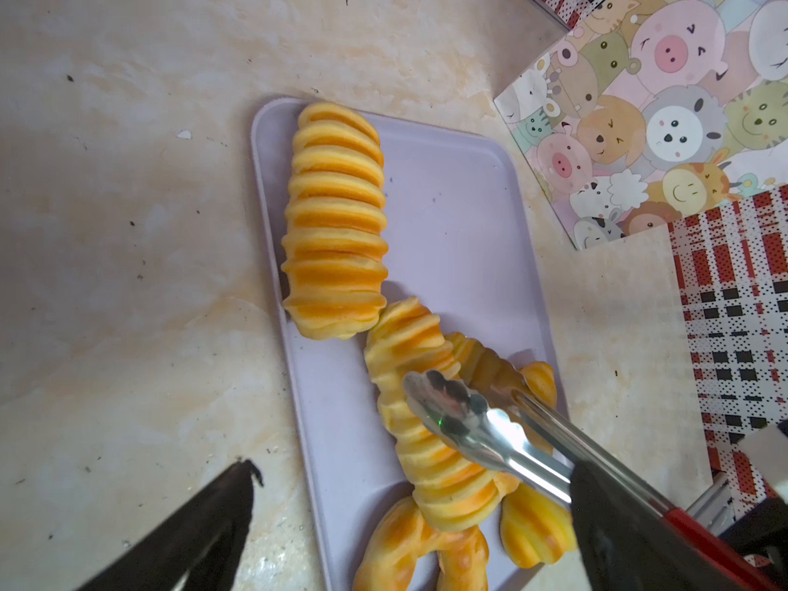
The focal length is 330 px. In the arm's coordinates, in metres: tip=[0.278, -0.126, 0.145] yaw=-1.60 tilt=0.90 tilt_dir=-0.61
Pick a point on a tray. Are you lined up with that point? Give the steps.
Tray: at (459, 259)
Going straight down, the gripper lands at: (282, 429)
Error right in the image ≈ 0.147 m
Error up in the image ≈ 0.129 m
Image right, in the arm's axes = (cos(yaw), sin(yaw)) = (cos(-1.60), sin(-1.60)) = (-0.029, -1.000)
Image up, in the arm's axes = (-sin(yaw), cos(yaw)) = (1.000, -0.029)
Move = error right × image right + error up × image up = 0.147 × (-0.029, -1.000) + 0.129 × (1.000, -0.029) = (0.125, -0.151) m
Target = tip + move = (0.278, -0.126) + (0.125, -0.151) = (0.403, -0.277) m
Distance to move = √(0.125² + (-0.151)²) = 0.196 m
Lined up (within 0.02 m)? 0.196 ≥ 0.02, so no
